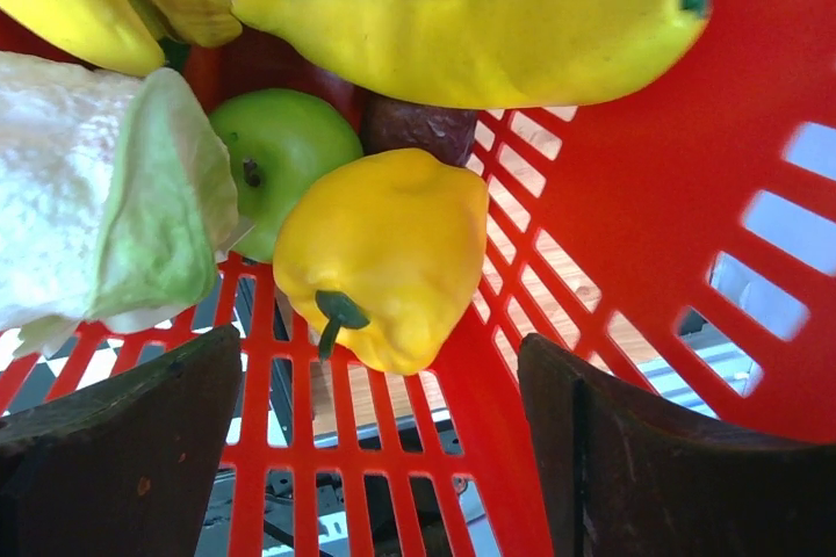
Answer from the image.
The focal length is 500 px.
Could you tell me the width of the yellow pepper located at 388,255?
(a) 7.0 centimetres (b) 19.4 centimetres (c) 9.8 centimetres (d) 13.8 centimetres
a
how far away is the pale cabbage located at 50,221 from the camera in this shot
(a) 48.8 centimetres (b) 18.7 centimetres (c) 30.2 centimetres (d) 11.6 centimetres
d
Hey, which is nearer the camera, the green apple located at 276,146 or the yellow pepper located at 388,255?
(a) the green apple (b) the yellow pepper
b
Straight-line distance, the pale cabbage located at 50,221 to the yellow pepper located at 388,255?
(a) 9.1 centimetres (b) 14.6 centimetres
a
